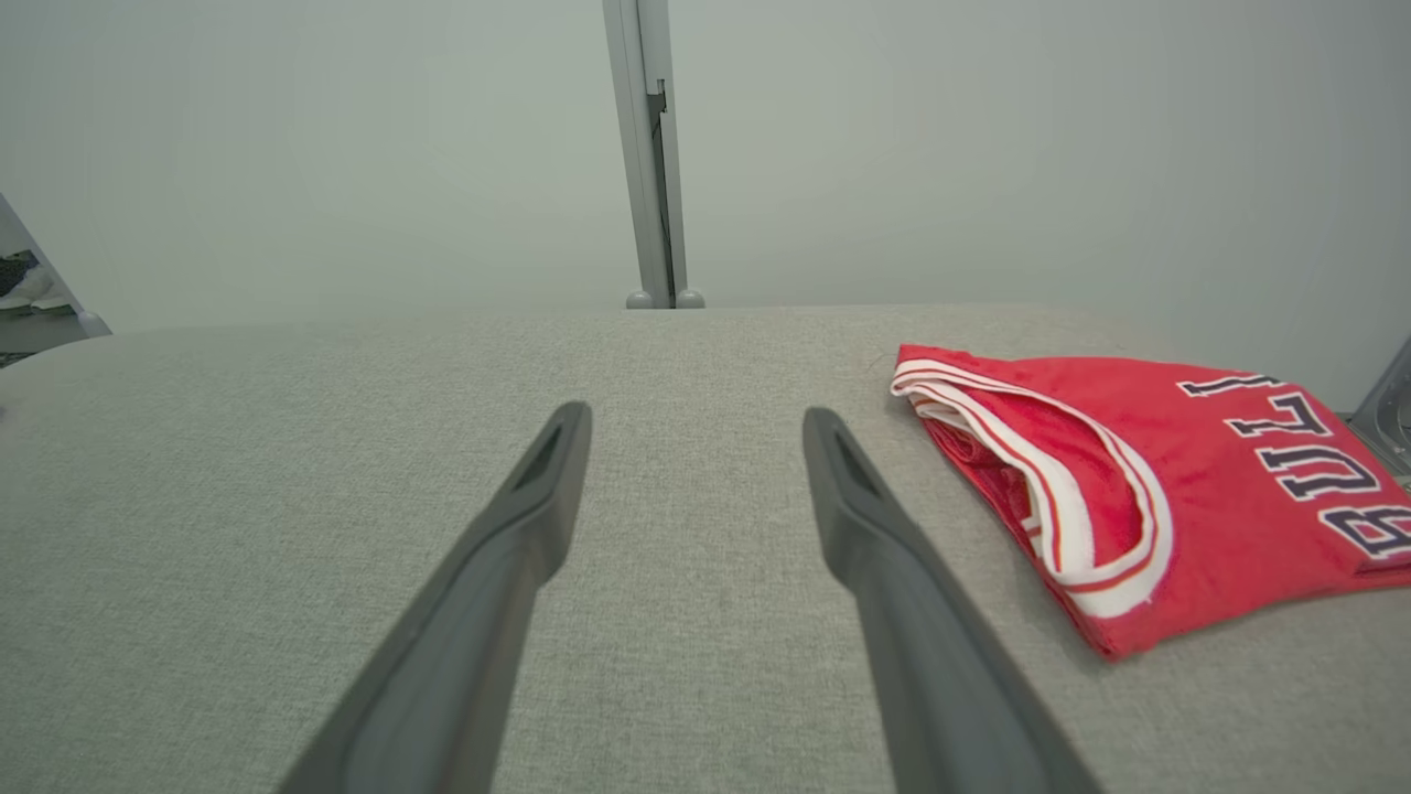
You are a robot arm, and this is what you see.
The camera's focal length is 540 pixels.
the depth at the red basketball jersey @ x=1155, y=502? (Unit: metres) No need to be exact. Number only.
0.22
